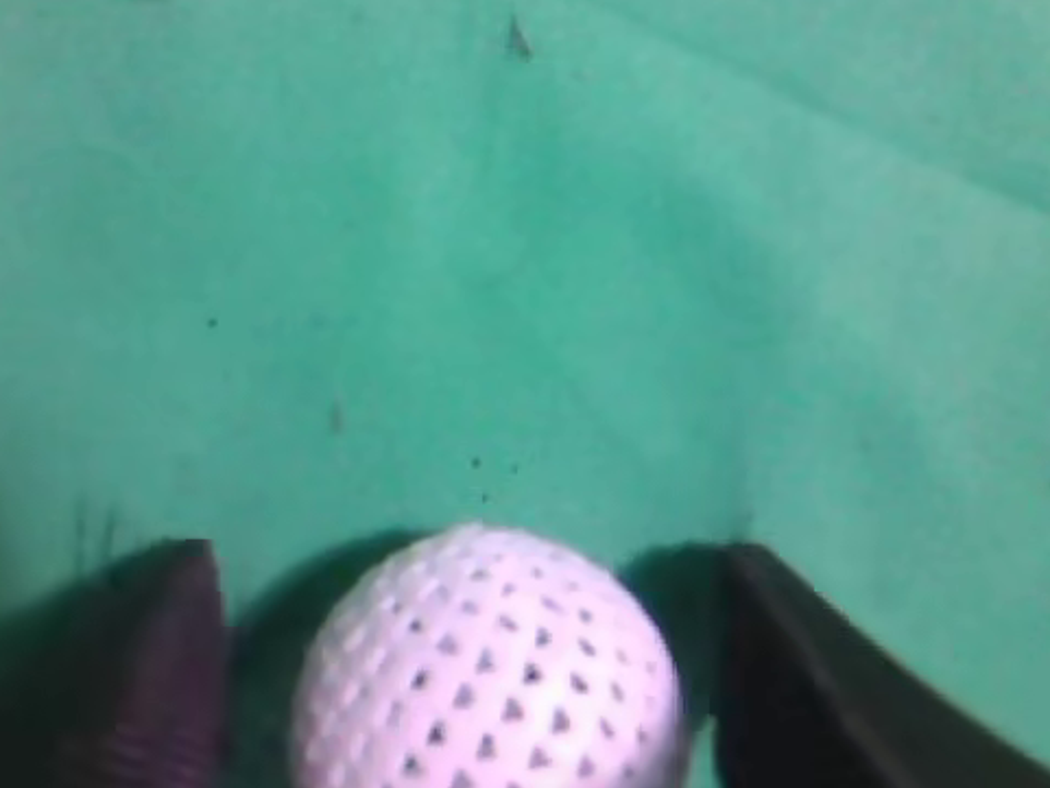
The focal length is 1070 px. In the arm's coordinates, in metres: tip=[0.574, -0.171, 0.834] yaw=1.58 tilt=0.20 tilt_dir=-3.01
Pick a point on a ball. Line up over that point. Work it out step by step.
Ball: pixel (490, 710)
Where the gripper would land: (459, 532)
Gap right in the image: about 0.003 m
Gap up in the image: about -0.006 m
Image right, in the arm's axes = (cos(yaw), sin(yaw)) = (cos(1.58), sin(1.58)) = (-0.009, 1.000)
Image up, in the arm's axes = (-sin(yaw), cos(yaw)) = (-1.000, -0.009)
Move = gap right * image right + gap up * image up = 0.003 * (-0.009, 1.000) + (-0.006) * (-1.000, -0.009) = (0.006, 0.003) m
Target = tip + move = (0.574, -0.171) + (0.006, 0.003) = (0.580, -0.168) m
Distance to move = sqrt(0.006^2 + 0.003^2) = 0.007 m
Lined up already (within 0.02 m)? 0.007 < 0.02, so yes
